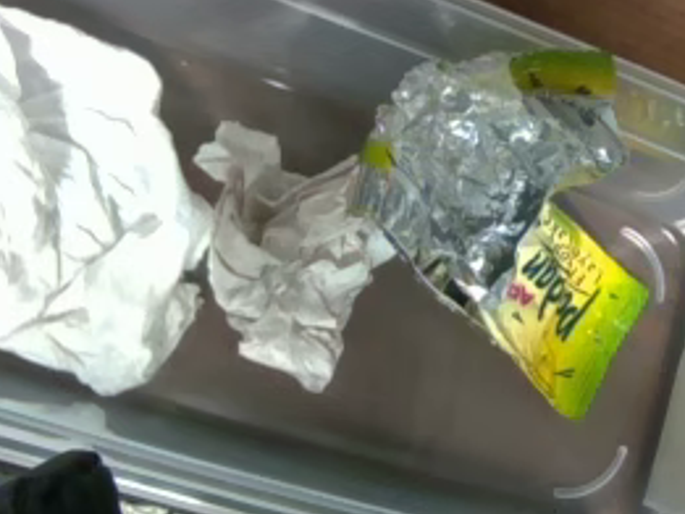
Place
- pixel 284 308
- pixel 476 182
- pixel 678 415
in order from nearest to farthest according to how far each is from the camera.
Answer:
1. pixel 476 182
2. pixel 284 308
3. pixel 678 415

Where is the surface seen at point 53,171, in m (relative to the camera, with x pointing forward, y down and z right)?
(0.266, -0.025, -0.081)

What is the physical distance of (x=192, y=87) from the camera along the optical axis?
0.30m

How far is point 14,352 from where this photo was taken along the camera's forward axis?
28.5 centimetres

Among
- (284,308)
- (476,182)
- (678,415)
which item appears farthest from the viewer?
(678,415)

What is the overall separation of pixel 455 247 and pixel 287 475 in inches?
3.66

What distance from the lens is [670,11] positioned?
32.4cm

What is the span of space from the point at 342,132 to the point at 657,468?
16.3 centimetres

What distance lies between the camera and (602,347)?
11.73 inches

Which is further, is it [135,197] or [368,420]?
[368,420]

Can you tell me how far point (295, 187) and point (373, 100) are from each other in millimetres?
50

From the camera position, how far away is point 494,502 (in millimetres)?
295

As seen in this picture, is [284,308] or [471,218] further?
[284,308]

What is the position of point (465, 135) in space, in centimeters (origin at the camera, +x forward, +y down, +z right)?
(22.7, -3.3, 3.3)

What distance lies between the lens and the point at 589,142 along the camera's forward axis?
8.57 inches

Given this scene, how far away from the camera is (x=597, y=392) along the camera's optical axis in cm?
29.7

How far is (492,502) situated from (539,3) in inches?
7.32

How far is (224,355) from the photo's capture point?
0.959ft

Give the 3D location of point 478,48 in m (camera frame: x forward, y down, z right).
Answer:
(0.226, -0.056, 0.037)

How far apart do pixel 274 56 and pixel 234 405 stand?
11.4cm

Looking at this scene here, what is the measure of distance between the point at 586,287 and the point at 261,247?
0.12 metres

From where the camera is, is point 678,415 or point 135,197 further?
point 678,415

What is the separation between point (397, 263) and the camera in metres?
0.30
